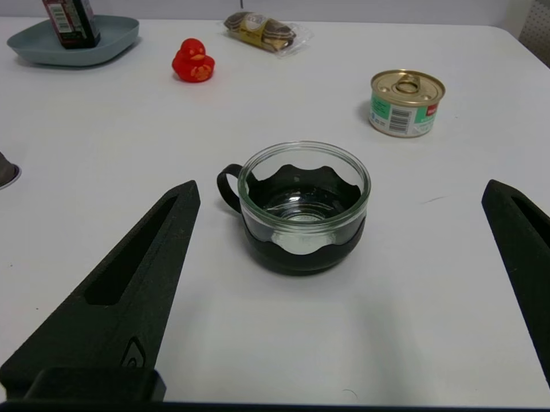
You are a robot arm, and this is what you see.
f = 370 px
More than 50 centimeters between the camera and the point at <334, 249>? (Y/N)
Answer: N
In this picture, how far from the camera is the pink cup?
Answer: No pink cup in view
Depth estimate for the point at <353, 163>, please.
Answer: 22.4 centimeters
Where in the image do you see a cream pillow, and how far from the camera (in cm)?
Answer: Cream pillow not visible
